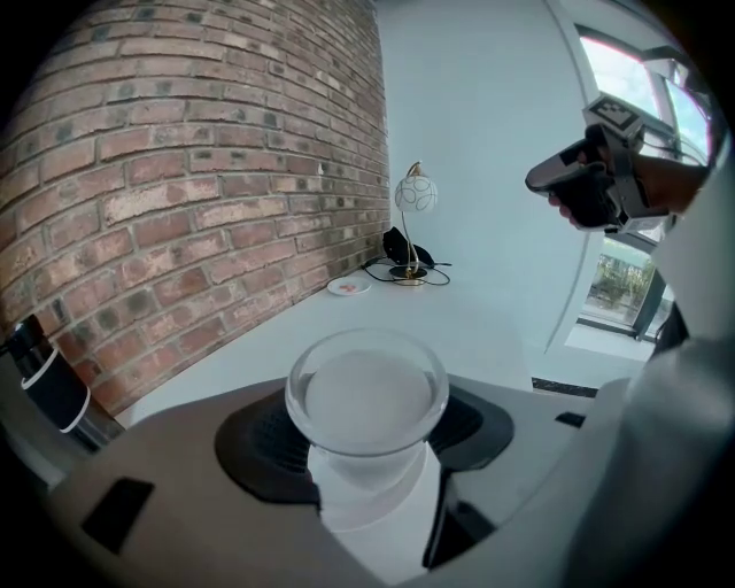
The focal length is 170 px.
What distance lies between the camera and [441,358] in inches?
12.17

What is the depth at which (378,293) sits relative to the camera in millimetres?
561

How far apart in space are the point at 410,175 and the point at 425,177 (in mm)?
46

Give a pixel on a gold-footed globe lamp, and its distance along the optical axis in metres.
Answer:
[415, 194], 0.442 metres

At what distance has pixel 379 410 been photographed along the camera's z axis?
70 millimetres

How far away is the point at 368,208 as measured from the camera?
29.60 inches

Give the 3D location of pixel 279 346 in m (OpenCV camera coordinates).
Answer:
(-0.195, 0.123, 0.351)

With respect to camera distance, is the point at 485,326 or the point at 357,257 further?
the point at 357,257

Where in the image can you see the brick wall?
(194, 172)

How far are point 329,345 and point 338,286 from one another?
513mm

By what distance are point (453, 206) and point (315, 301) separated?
2.570 ft

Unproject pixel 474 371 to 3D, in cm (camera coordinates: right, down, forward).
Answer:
(19.8, 14.9, 27.4)

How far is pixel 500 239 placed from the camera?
0.706 m

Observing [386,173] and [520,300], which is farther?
[386,173]

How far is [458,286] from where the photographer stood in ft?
1.937

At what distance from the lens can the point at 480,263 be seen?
2.609 ft

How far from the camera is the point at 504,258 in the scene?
0.726 m

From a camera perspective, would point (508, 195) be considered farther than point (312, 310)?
Yes

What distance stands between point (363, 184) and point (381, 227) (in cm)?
27.2

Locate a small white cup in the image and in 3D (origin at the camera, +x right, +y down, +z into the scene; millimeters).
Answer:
[369, 400], at (1, 52, 74)
